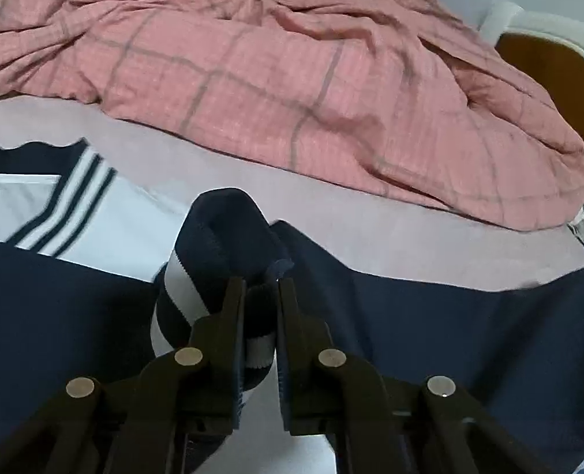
From the camera's viewpoint, the closer of the surface at column 197, row 401 and the surface at column 309, row 176 is the surface at column 197, row 401.
The surface at column 231, row 460 appears at a camera distance of 157 millimetres.
As for the surface at column 267, row 138 and the surface at column 214, row 416, the farther away is the surface at column 267, row 138.
The surface at column 231, row 460 lies at a distance from the surface at column 267, row 138 of about 290 millimetres.
